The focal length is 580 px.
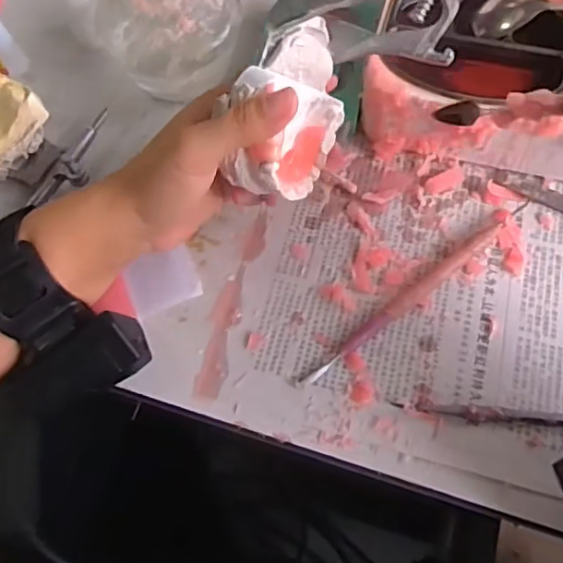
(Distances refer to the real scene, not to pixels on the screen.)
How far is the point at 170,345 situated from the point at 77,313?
0.055 meters

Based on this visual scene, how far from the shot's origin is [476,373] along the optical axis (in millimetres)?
320

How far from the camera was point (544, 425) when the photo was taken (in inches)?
12.16

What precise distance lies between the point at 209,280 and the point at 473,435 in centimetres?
16.6

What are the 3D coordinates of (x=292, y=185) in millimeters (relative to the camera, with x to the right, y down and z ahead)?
(5, -50, 301)

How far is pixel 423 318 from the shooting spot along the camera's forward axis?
13.08 inches

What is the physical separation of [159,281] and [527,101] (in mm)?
220

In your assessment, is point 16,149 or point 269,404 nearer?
point 269,404

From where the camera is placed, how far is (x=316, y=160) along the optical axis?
305 millimetres

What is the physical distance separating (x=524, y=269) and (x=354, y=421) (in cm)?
13.2

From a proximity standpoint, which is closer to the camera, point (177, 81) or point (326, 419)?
point (326, 419)

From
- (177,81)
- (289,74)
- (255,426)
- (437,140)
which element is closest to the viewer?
(289,74)

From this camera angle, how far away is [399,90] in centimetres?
32.5

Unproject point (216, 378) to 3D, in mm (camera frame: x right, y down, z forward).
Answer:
(-36, 52, 327)

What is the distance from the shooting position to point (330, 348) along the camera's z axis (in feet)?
1.080

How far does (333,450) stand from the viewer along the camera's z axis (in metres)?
0.312

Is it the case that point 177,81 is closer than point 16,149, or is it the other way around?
point 16,149

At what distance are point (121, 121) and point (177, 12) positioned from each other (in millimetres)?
86

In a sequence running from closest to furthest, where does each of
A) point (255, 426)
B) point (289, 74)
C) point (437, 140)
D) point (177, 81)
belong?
point (289, 74), point (255, 426), point (437, 140), point (177, 81)

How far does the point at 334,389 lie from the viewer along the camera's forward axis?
0.321m

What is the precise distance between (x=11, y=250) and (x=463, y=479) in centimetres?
25.1

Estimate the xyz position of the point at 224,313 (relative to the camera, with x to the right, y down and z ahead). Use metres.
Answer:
(-0.033, 0.018, 0.341)

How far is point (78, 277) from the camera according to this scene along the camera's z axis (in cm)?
30.5
